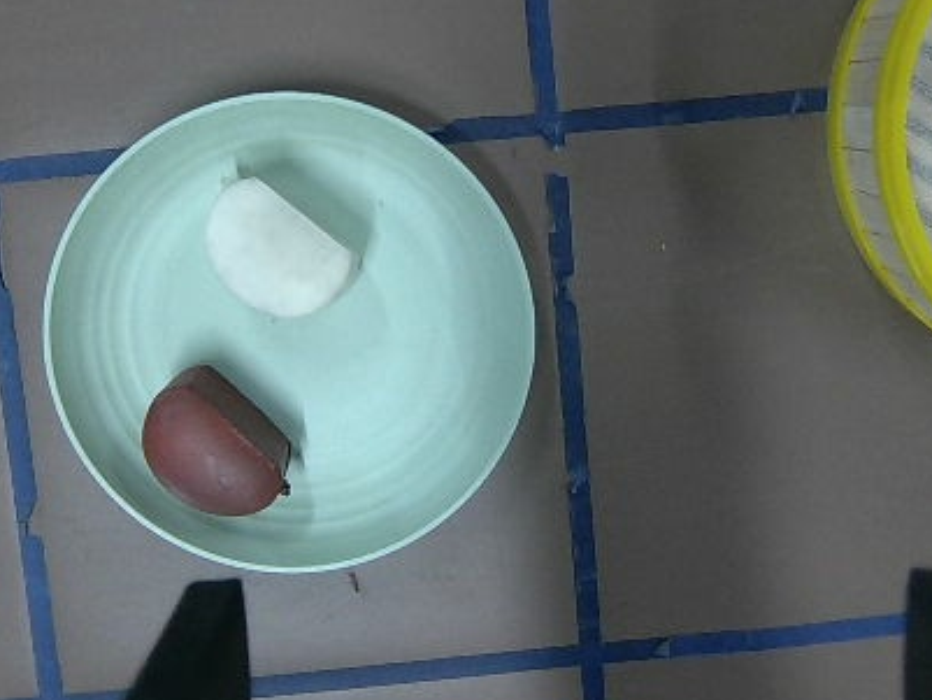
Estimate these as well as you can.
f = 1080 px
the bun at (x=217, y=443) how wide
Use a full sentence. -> To fit around the bun at (x=217, y=443), the fingers should spread 6.5 centimetres.
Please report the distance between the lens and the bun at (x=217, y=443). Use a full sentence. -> The photo places the bun at (x=217, y=443) at a depth of 43.4 centimetres.
